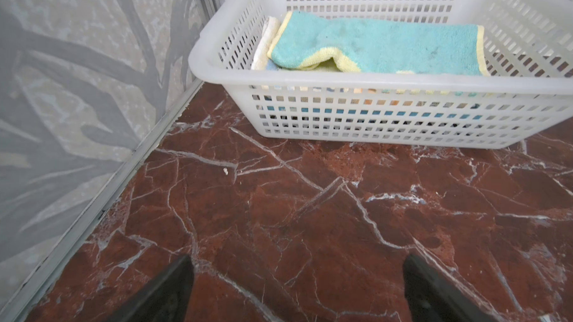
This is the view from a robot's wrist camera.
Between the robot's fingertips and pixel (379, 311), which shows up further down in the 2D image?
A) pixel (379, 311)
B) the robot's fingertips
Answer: A) pixel (379, 311)
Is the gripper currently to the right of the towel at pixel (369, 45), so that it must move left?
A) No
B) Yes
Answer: A) No
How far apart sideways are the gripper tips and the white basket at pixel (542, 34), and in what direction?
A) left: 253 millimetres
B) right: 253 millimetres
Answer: B) right: 253 millimetres
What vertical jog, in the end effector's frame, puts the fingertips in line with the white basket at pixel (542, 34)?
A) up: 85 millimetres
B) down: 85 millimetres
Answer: A) up: 85 millimetres
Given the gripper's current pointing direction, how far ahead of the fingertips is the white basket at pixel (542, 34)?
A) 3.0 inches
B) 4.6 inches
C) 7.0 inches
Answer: C) 7.0 inches
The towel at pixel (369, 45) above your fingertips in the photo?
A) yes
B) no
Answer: A) yes
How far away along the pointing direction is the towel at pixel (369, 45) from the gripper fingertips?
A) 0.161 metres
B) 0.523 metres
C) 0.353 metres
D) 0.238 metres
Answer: D) 0.238 metres
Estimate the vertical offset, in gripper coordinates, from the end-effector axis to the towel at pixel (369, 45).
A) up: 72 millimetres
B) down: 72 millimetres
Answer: A) up: 72 millimetres
